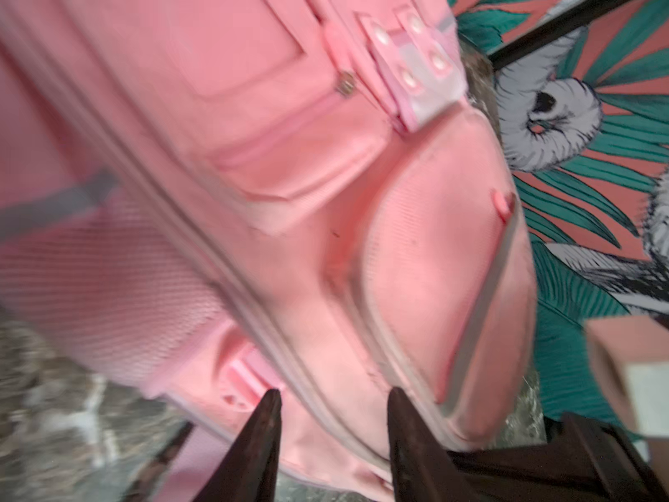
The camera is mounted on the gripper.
I want the one farther from the camera, the spot at (211, 425) or the spot at (532, 405).
=> Looking at the spot at (211, 425) and the spot at (532, 405), the one further back is the spot at (532, 405).
Given the spot at (209, 97) and the spot at (126, 483), return the one farther from the camera.
=> Looking at the spot at (209, 97) and the spot at (126, 483), the one further back is the spot at (126, 483).
For the spot at (489, 452) and the spot at (560, 320), whose distance to the camera is larger?
=> Between the spot at (489, 452) and the spot at (560, 320), the more distant from the lens is the spot at (560, 320).
Measure the spot at (211, 425) to the spot at (489, 452), straight line.
=> The distance from the spot at (211, 425) to the spot at (489, 452) is 14.6 cm.
